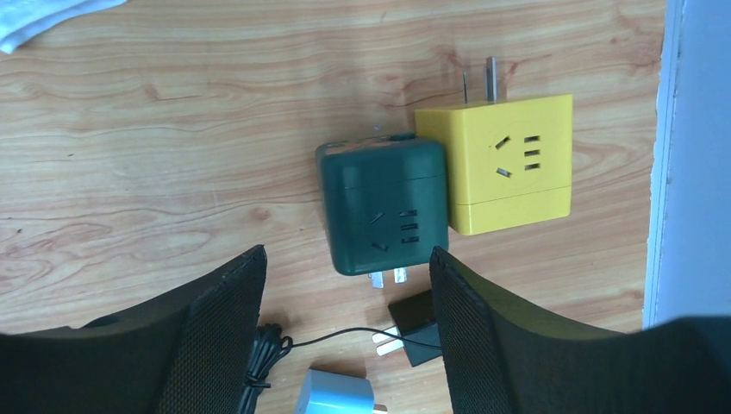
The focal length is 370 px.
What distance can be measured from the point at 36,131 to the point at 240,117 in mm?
99

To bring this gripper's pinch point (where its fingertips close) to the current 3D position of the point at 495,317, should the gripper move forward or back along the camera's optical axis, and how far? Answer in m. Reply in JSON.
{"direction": "back", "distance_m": 0.072}

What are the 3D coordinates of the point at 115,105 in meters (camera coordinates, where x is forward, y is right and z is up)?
(0.186, -0.125, 0.050)

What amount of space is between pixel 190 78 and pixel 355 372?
0.21 meters

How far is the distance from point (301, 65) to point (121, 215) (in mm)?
127

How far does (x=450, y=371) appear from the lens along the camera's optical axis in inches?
4.37

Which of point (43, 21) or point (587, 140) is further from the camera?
point (587, 140)

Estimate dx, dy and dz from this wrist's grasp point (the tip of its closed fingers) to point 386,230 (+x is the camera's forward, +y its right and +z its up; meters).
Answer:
(0.018, 0.017, 0.008)

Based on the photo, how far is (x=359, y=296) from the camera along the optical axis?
0.779 ft

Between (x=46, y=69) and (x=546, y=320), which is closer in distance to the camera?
(x=546, y=320)

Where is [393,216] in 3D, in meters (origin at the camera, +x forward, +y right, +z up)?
(0.166, 0.014, -0.005)

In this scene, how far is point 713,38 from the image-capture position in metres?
0.24

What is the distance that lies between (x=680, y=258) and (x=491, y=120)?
0.23 metres

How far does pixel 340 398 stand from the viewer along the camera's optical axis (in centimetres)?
22.6

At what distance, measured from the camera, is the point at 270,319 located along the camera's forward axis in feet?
0.76

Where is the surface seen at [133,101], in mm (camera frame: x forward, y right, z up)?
(187, -117, 53)

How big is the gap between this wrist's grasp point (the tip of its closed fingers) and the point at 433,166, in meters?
0.05

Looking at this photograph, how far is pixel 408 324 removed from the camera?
21.7cm

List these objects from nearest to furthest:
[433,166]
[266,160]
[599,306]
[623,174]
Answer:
1. [433,166]
2. [266,160]
3. [623,174]
4. [599,306]

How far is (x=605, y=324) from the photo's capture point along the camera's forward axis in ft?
0.92

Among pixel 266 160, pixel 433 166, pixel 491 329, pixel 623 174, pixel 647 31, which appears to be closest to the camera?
pixel 491 329

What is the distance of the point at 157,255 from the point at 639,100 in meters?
0.31

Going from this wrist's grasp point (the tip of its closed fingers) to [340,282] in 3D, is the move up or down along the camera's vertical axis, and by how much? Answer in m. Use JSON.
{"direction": "down", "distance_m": 0.029}

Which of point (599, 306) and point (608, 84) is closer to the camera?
point (608, 84)

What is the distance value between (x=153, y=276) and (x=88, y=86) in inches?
4.15

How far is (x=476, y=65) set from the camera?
0.21 m

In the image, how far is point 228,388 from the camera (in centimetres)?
10.6
